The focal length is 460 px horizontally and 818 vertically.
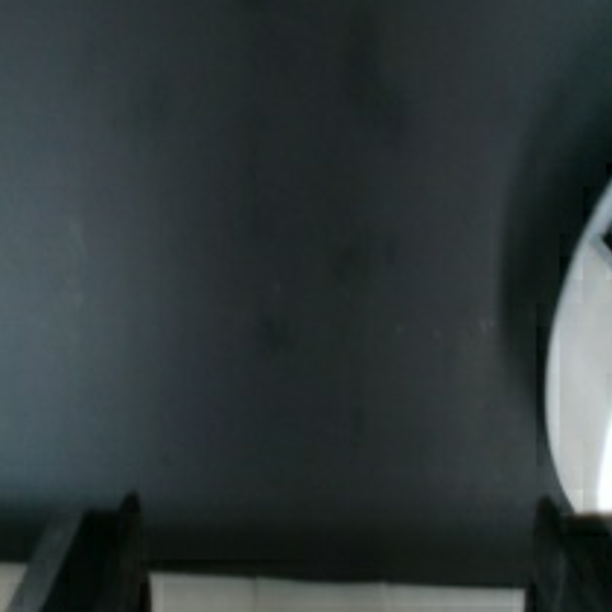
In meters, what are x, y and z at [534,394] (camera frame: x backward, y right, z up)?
(-0.162, 0.080, -0.018)

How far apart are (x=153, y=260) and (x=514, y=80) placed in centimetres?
11.3

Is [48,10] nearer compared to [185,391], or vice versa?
[48,10]

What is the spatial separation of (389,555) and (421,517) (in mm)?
16

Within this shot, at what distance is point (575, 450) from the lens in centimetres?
14.5

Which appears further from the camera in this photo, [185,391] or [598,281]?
[185,391]

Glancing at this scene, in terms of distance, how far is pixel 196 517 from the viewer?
174 mm

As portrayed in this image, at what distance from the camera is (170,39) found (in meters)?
0.127

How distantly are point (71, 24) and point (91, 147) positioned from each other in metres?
0.019

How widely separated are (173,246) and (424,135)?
0.079 meters

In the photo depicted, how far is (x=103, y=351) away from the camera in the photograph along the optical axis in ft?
0.503

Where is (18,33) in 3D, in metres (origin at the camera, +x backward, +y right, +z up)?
(-0.126, -0.078, 0.042)

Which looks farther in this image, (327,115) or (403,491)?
(403,491)

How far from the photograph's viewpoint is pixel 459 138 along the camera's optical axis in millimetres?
137

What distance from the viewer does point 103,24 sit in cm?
12.6

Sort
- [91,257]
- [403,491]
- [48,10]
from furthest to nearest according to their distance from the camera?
[403,491] > [91,257] > [48,10]

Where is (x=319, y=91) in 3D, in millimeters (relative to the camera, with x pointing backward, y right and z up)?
(-132, 4, 35)

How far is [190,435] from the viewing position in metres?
0.163

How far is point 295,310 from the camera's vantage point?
0.496 feet

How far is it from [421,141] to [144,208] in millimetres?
84

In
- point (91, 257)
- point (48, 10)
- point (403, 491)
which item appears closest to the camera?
point (48, 10)

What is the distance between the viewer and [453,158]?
13.8cm
